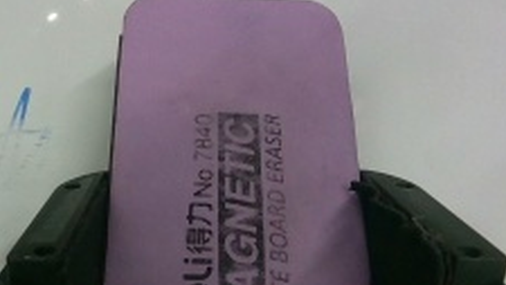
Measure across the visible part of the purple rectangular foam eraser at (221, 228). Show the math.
True size ≈ 4.4 cm
Edges: (109, 228), (360, 228)
Size in pixels = 360 − 109 = 251 px
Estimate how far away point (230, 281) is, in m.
0.08
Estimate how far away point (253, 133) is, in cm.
9.1
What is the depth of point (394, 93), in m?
0.14
